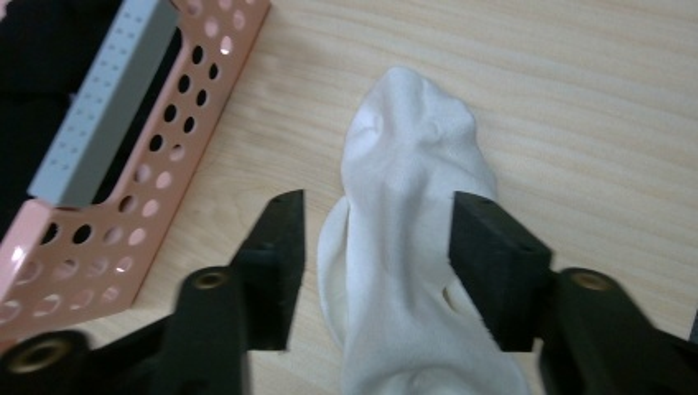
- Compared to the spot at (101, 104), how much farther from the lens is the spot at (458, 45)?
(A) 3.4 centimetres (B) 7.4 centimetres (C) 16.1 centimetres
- B
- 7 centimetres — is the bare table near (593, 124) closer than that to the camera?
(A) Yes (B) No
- B
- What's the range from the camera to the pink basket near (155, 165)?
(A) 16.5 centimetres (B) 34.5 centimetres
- A
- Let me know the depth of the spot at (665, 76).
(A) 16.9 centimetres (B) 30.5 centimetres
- A
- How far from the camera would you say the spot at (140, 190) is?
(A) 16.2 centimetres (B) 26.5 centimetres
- A
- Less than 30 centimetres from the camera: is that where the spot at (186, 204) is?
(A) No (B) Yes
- B
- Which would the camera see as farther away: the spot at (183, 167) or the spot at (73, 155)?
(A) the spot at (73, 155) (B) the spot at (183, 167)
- B
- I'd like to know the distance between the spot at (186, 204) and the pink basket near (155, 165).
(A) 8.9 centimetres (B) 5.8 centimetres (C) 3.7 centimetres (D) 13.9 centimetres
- C
